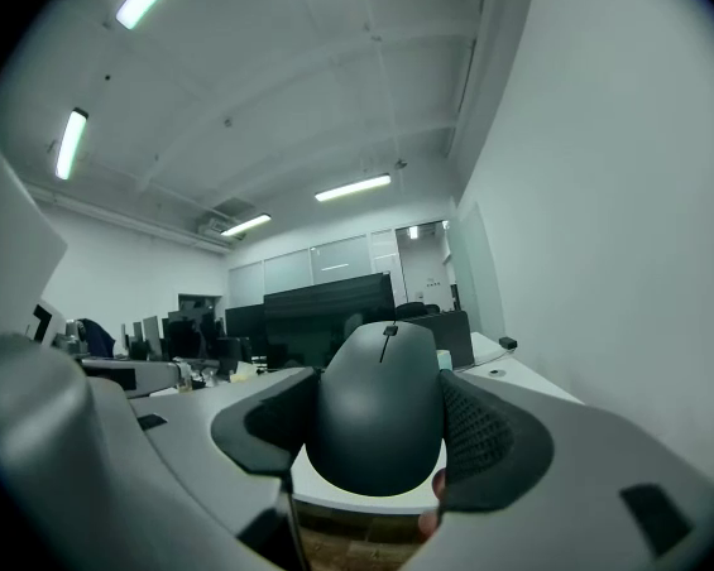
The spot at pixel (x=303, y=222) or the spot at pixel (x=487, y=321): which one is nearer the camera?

The spot at pixel (x=487, y=321).

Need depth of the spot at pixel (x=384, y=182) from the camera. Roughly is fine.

9 feet.

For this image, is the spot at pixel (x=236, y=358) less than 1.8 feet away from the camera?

No.

